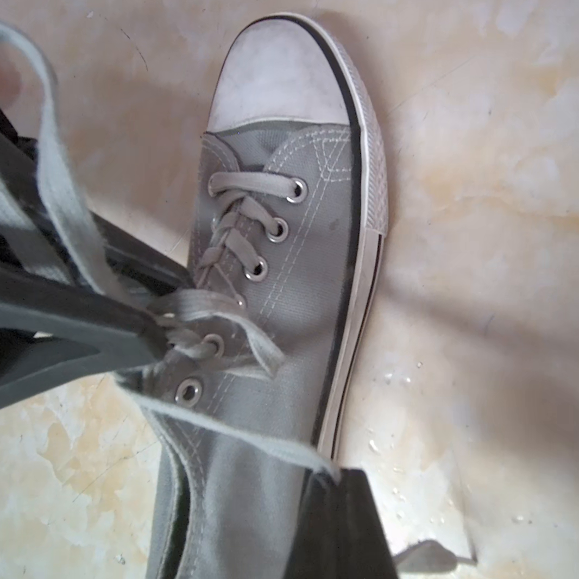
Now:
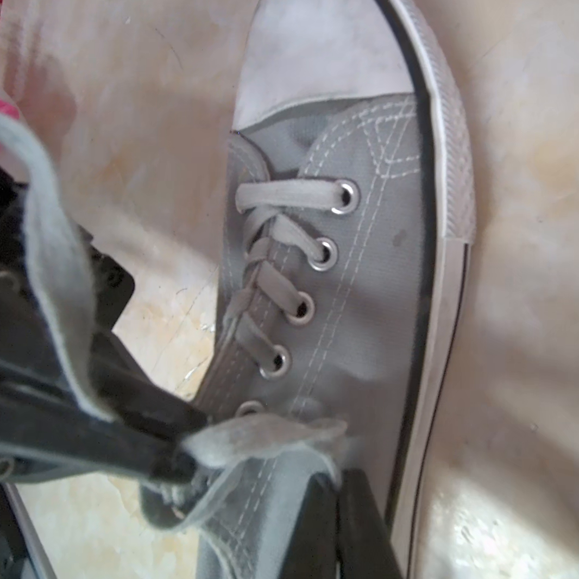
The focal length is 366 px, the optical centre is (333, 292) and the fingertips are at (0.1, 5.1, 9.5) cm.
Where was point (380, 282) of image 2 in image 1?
[318, 254]
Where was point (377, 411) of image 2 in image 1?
[312, 346]
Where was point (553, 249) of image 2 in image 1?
[436, 242]
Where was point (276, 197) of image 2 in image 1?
[246, 183]
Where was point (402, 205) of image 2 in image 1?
[337, 201]
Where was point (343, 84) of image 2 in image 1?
[300, 111]
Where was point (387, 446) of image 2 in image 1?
[319, 372]
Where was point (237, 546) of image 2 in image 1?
[193, 453]
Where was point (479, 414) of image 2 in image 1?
[383, 358]
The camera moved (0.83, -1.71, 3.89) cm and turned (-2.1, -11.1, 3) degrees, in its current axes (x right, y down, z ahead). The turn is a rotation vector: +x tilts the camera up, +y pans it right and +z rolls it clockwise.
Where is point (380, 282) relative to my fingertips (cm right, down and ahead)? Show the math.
Match in image 1: (318, 254)
Lens distortion: small
With the camera's turn undone = (318, 254) rotated by (2.1, 11.1, -3) degrees = (387, 239)
Parallax in y = 239 − 282 = -43 px
Pixels from centre = 239 − 292 = -53 px
Depth = (focal length × move down − pixels from centre × move ahead) / parallax = (366 × (-1.71) − (-53) × 3.89) / (-43) = (-625.86 − (-206.17)) / (-43) = -419.69 / (-43) = 9.8 cm
Right of the camera = (x − centre x) × depth / focal length = (380 − 333) × 9.8 / 366 = 1.3 cm
Down from the camera = (y − centre y) × depth / focal length = (282 − 292) × 9.8 / 366 = -0.3 cm
From the fingertips = (right, down, depth) − fingertips = (1.3, -0.3, 9.8) − (0.1, 5.1, 9.5) = (1.2, -5.4, 0.3) cm
Between the fingers? no
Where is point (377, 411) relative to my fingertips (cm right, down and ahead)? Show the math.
Match in image 1: (312, 346)
Lens distortion: small
With the camera's turn undone = (312, 346) rotated by (2.1, 11.1, -3) degrees = (386, 332)
Parallax in y = 332 − 411 = -79 px
Pixels from centre = 332 − 292 = 40 px
Depth = (focal length × move down − pixels from centre × move ahead) / parallax = (366 × (-1.71) − 40 × 3.89) / (-79) = (-625.86 − 155.6) / (-79) = -781.46 / (-79) = 9.9 cm
Right of the camera ≈ 1.2 cm
Down from the camera ≈ 3.0 cm
From the fingertips = (right, down, depth) − fingertips = (1.2, 3.0, 9.9) − (0.1, 5.1, 9.5) = (1.1, -2.1, 0.4) cm
Between the fingers? maybe
